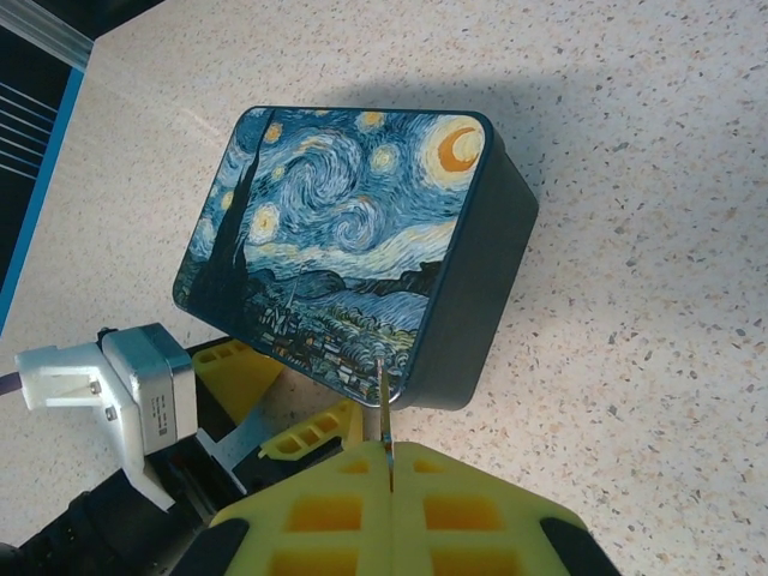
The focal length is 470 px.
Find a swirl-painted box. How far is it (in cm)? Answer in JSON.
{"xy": [361, 234], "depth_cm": 21.0}
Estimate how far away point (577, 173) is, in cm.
24.1
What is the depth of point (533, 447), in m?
0.220
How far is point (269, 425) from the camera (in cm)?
31.2
